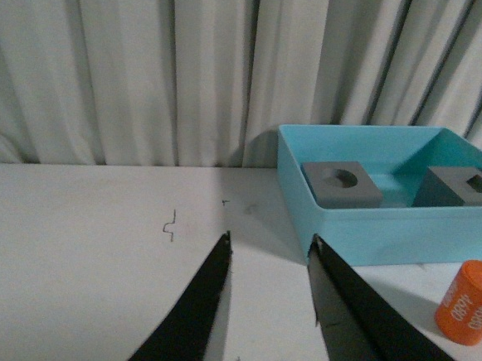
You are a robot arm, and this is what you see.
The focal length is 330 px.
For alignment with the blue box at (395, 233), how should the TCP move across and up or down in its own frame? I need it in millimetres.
Right: 188 millimetres, down: 200 millimetres.
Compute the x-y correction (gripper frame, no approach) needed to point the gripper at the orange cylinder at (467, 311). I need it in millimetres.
Right: 227 millimetres, down: 222 millimetres.
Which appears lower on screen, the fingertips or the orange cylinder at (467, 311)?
The orange cylinder at (467, 311).
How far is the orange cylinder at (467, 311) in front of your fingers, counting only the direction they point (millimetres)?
135 millimetres.
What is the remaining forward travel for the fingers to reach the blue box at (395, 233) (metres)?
0.229 metres.
